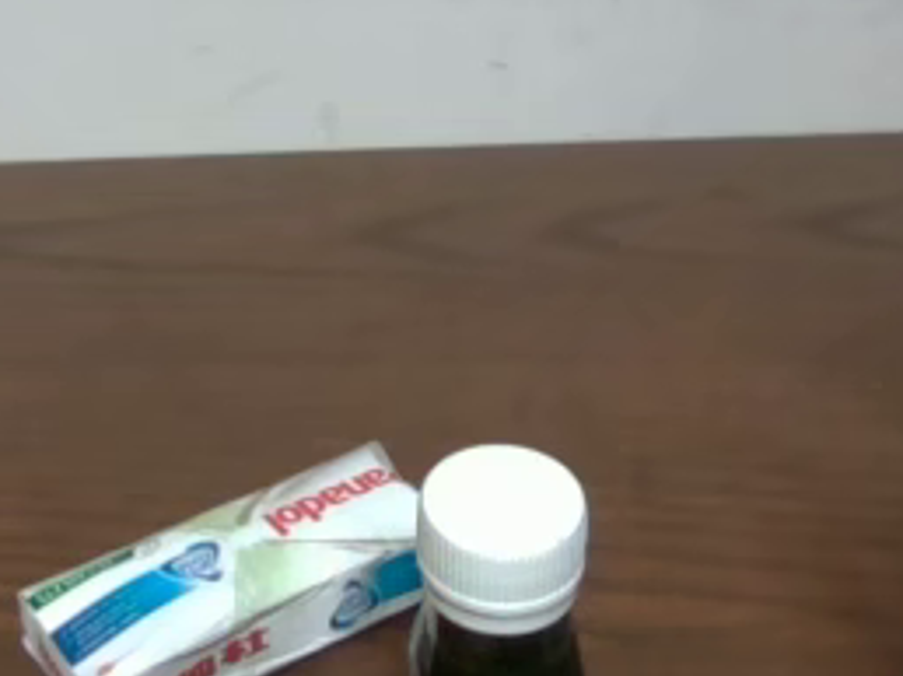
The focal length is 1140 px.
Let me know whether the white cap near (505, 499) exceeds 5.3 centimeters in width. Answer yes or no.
no
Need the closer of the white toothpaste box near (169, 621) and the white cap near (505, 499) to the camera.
the white cap
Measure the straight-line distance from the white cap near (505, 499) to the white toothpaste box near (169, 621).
12.0 centimeters
